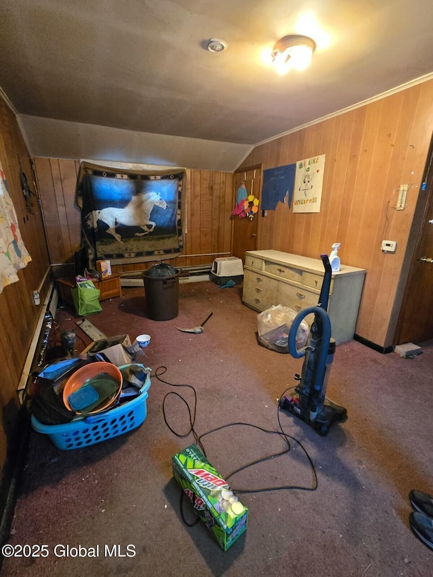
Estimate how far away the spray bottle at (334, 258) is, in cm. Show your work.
Opposite edges: (334, 243), (335, 273)
Actual size ≈ 28.6 cm
Size in pixels = √((335 − 334)² + (273 − 243)²) = 30 px
Focal length ≈ 250 px
Depth = focal length × actual size ÷ size in pixels = 250 × 28.6 ÷ 30 = 238.3 cm
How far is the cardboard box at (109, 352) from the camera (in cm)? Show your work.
Opposite edges: (81, 353), (130, 346)
Actual size ≈ 36.5 cm
Size in pixels = √((130 − 81)² + (353 − 346)²) = 49 px
Depth = focal length × actual size ÷ size in pixels = 250 × 36.5 ÷ 49 = 186.2 cm
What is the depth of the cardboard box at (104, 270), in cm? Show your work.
Opposite edges: (103, 259), (103, 279)
Actual size ≈ 26.6 cm
Size in pixels = 279 − 259 = 20 px
Depth = focal length × actual size ÷ size in pixels = 250 × 26.6 ÷ 20 = 332.5 cm
